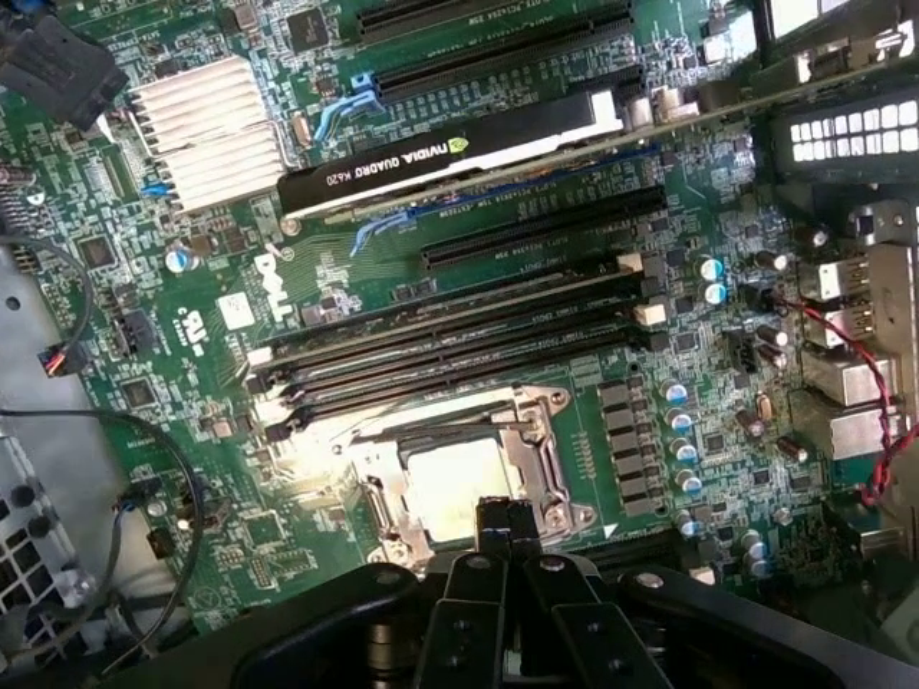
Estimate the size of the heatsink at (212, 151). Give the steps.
Physical span: about 4.5 cm
Opposite edges: (187, 72), (229, 200)
Span in the image = sqrt((229 - 187)^2 + (200 - 72)^2) = 135 px
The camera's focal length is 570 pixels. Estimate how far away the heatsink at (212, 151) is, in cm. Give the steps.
Depth = focal length * physical span / span in the image = 570 * 4.5 / 135 = 19.0 cm
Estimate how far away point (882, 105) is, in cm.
14.5
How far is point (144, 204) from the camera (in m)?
0.216
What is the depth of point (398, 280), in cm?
22.1
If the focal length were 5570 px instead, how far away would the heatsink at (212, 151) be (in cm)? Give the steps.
Depth = focal length * physical span / span in the image = 5570 * 4.5 / 135 = 185.7 cm
